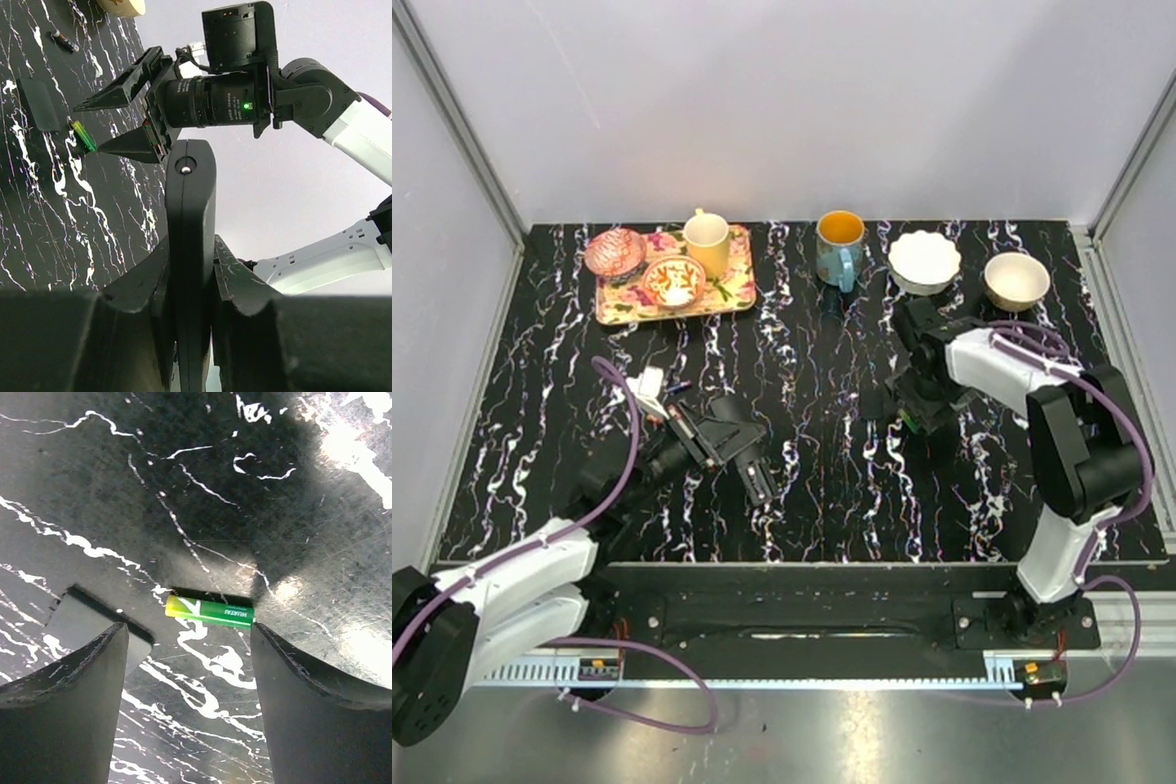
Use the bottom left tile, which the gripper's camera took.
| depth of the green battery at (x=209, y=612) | 15.2 cm |
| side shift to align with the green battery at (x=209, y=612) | 0.9 cm to the right |
